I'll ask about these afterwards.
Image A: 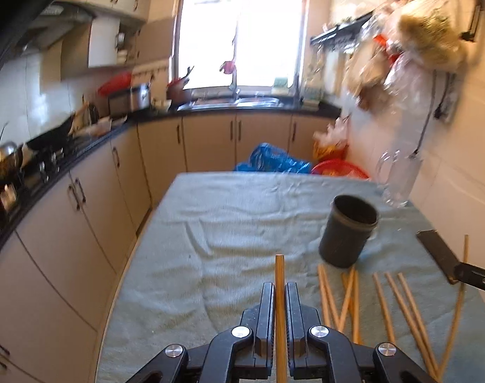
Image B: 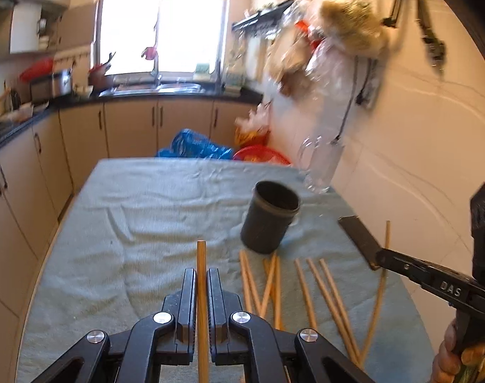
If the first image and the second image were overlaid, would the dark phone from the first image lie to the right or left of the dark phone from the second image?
right
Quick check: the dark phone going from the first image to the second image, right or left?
left
